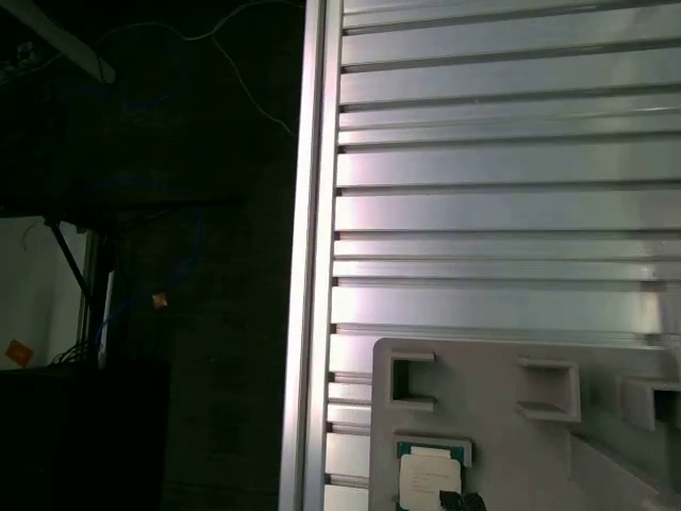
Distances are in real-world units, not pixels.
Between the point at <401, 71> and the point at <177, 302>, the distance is 1.13 m.
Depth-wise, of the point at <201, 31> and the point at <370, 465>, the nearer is the point at <370, 465>.
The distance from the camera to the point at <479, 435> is 0.34 m.
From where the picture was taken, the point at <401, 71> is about 0.36 m away.
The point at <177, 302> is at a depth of 1.29 m.
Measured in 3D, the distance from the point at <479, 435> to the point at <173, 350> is 1.14 m.
